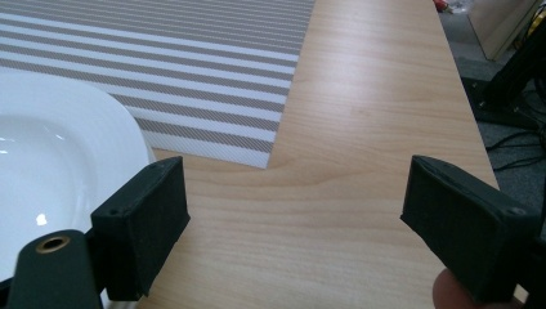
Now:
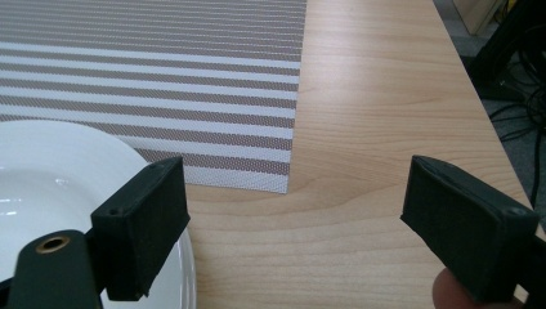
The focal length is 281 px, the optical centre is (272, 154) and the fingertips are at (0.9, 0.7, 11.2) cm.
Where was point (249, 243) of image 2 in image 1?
[222, 209]
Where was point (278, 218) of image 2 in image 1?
[254, 189]
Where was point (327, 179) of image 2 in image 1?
[307, 160]
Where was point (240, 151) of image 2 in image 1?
[227, 127]
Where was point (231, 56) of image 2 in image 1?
[230, 44]
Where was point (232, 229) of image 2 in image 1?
[208, 195]
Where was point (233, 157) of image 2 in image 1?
[220, 132]
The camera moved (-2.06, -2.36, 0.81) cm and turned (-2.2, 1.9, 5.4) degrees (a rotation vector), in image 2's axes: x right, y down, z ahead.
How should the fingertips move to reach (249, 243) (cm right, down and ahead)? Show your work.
In image 1: (222, 209)
Lens distortion: small
Corrected for the turn = (222, 209) rotated by (2.2, -1.9, -5.4) degrees = (218, 203)
Shift in y = 203 - 243 = -40 px
Pixels from centre = 203 - 154 = 49 px
Depth = (focal length · move down - pixels from centre · move ahead) / shift = (281 · (-2.36) - 49 · 0.81) / (-40) = (-663.16 - 39.69) / (-40) = -702.85 / (-40) = 17.6 cm
Right of the camera = (x - centre x) · depth / focal length = (249 - 272) · 17.6 / 281 = -1.4 cm
Down from the camera = (y - centre y) · depth / focal length = (243 - 154) · 17.6 / 281 = 5.6 cm
From the fingertips = (right, down, depth) - fingertips = (-1.4, 5.6, 17.6) - (0.9, 0.7, 11.2) = (-2.3, 4.9, 6.4) cm
Between the fingers? no
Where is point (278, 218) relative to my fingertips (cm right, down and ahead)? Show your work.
In image 1: (254, 189)
Lens distortion: small
Corrected for the turn = (254, 189) rotated by (2.2, -1.9, -5.4) degrees = (248, 180)
Shift in y = 180 - 218 = -38 px
Pixels from centre = 180 - 154 = 26 px
Depth = (focal length · move down - pixels from centre · move ahead) / shift = (281 · (-2.36) - 26 · 0.81) / (-38) = (-663.16 - 21.06) / (-38) = -684.22 / (-38) = 18.0 cm
Right of the camera = (x - centre x) · depth / focal length = (278 - 272) · 18.0 / 281 = 0.4 cm
Down from the camera = (y - centre y) · depth / focal length = (218 - 154) · 18.0 / 281 = 4.1 cm
From the fingertips = (right, down, depth) - fingertips = (0.4, 4.1, 18.0) - (0.9, 0.7, 11.2) = (-0.5, 3.4, 6.8) cm
Between the fingers? no
